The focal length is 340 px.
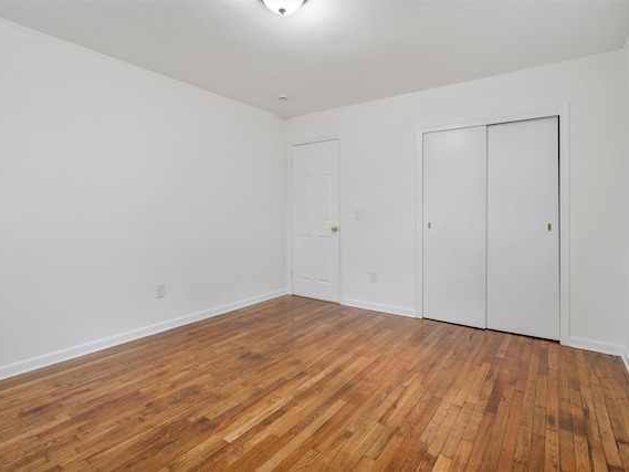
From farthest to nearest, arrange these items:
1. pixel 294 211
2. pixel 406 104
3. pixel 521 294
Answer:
pixel 294 211
pixel 406 104
pixel 521 294

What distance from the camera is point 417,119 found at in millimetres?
3639

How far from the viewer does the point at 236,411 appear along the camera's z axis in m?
1.97

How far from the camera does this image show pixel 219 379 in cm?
236

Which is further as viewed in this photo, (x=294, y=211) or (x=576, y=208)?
(x=294, y=211)

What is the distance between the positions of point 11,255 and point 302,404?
2.28m

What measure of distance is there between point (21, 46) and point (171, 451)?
2875 millimetres

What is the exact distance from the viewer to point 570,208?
9.37 ft

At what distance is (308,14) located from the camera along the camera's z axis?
224cm

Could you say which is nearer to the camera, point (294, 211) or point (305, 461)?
point (305, 461)

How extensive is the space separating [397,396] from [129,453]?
1473 mm

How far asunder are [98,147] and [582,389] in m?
3.99

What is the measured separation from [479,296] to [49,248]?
3.74 meters

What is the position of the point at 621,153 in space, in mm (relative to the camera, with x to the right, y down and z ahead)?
(2456, -662, 2652)

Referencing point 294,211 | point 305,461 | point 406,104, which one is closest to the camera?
point 305,461

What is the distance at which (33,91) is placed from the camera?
253cm

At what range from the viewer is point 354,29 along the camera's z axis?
242 centimetres

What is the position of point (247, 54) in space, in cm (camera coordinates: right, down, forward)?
(-55, -150, 282)

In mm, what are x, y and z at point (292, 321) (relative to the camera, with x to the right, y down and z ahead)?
(-232, 905, 3618)

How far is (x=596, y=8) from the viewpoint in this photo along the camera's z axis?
2.12m

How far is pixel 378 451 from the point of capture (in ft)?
5.30

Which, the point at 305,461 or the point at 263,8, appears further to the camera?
the point at 263,8

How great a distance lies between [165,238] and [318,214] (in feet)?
6.26
